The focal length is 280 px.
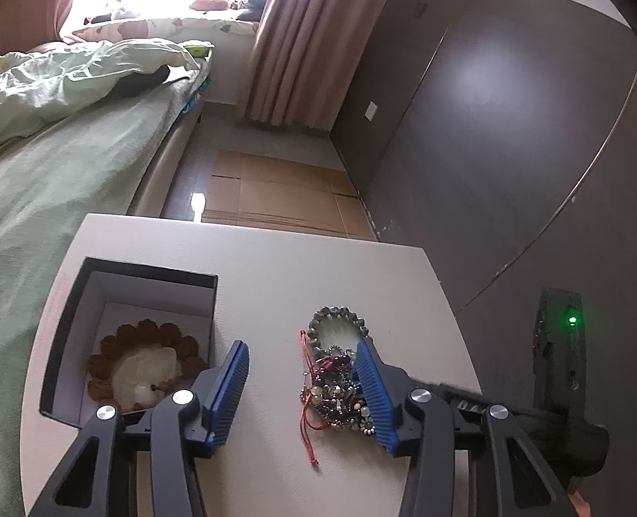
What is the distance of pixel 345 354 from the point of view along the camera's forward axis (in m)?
0.219

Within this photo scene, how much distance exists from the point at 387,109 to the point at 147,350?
1261 mm

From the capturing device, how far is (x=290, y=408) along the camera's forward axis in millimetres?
186

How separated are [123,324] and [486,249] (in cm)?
74.9

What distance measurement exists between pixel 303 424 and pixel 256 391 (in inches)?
1.73

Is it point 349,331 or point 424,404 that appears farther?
point 349,331

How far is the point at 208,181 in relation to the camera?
103.2 centimetres

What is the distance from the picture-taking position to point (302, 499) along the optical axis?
0.138 meters

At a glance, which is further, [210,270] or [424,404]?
[210,270]

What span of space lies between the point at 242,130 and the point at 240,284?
1444 millimetres

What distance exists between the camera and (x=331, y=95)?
55.91 inches

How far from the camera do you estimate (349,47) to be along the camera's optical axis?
1.191 m

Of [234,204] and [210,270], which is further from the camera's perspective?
[234,204]

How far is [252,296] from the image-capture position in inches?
9.56

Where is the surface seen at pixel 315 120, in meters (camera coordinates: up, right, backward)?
(0.847, -0.012, -1.535)

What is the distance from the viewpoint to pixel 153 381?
150 mm

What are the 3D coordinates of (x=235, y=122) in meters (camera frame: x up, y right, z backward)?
(0.837, -0.490, -1.472)
